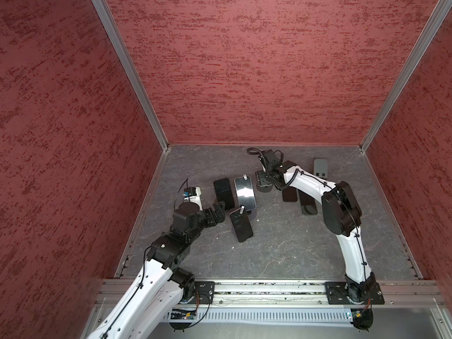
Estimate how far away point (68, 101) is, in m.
0.626
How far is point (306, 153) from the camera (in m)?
1.201
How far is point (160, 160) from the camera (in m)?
1.225
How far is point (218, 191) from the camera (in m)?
0.911
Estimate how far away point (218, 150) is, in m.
1.212
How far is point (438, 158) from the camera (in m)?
0.768
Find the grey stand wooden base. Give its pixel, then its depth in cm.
(320, 165), 103.8 cm
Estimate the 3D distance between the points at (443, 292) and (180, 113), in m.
1.338
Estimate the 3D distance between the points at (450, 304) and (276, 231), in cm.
64.6
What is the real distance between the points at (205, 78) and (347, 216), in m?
0.804
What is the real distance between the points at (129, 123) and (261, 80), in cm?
62.2
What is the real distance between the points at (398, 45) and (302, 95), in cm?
41.5
